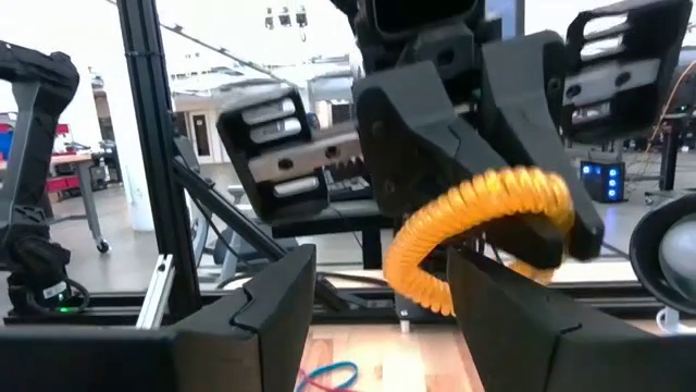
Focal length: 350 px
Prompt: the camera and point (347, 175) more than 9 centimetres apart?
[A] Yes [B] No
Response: [A] Yes

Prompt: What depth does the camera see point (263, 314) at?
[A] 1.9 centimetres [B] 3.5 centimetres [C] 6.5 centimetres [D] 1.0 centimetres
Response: [C] 6.5 centimetres

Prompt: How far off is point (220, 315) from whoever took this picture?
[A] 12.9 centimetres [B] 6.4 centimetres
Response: [B] 6.4 centimetres

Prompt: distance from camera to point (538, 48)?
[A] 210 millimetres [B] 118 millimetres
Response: [B] 118 millimetres

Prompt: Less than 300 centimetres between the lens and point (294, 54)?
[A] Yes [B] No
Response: [B] No

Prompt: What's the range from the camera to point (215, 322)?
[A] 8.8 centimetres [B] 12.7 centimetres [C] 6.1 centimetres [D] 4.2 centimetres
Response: [C] 6.1 centimetres

